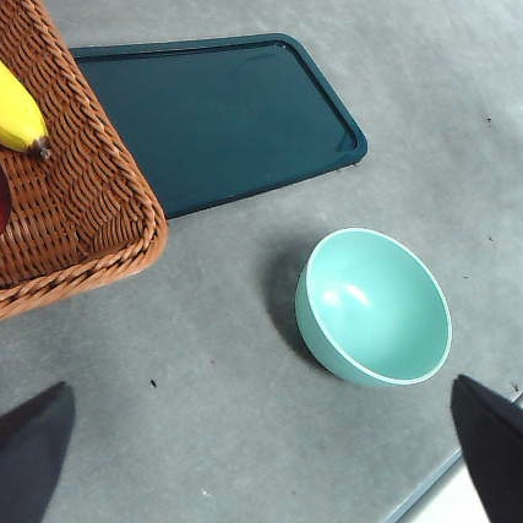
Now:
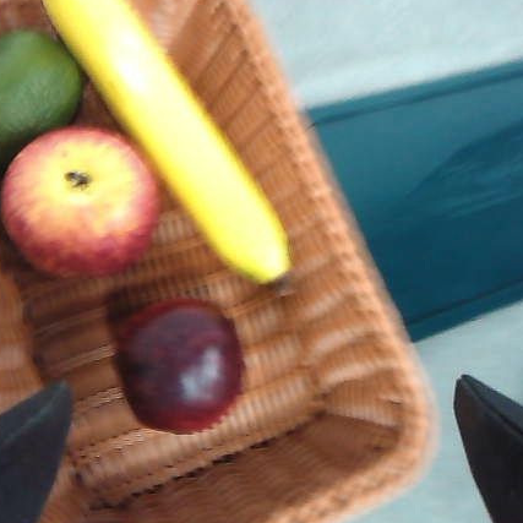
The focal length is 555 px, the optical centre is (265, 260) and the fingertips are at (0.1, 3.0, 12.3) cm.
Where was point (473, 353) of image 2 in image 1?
[216, 226]
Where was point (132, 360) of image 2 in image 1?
out of view
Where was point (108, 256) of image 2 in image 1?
out of view
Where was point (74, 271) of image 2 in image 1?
out of view
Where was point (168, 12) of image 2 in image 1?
out of view
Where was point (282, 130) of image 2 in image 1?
[42, 31]
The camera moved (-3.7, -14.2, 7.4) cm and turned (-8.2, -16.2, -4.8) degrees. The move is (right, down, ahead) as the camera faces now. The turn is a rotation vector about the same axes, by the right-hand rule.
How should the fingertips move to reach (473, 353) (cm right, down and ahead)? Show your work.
Match in image 1: (216, 226)
Lens distortion: small
With the camera's turn undone = (216, 226) rotated by (8.2, 16.2, 4.8) degrees = (382, 146)
Disparity in y = 146 − 353 = -207 px
Pixels from centre = 146 − 260 = -114 px
Depth = (focal length × move down − pixels from centre × move ahead) / disparity = (555 × (-14.2) − (-114) × 7.4) / (-207) = (-7881 − (-843.6)) / (-207) = -7037.4 / (-207) = 34.0 cm
Right of the camera = (x − centre x) × depth / focal length = (473 − 265) × 34.0 / 555 = 12.7 cm
Down from the camera = (y − centre y) × depth / focal length = (353 − 260) × 34.0 / 555 = 5.7 cm
Offset = (right, down, depth) − fingertips = (12.7, 5.7, 34.0) − (0.1, 3.0, 12.3) = (12.6, 2.7, 21.7) cm
Between the fingers? no
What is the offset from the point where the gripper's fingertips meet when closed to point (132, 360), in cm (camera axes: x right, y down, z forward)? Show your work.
Match in image 1: out of view, so can't triangulate
Depth ≈ 23.9 cm
Right of the camera = (x − centre x) × depth / focal length = (132 − 265) × 23.9 / 555 = -5.7 cm
Down from the camera = (y − centre y) × depth / focal length = (360 − 260) × 23.9 / 555 = 4.3 cm
Offset = (right, down, depth) − fingertips = (-5.7, 4.3, 23.9) − (0.1, 3.0, 12.3) = (-5.8, 1.3, 11.6) cm
Between the fingers? no
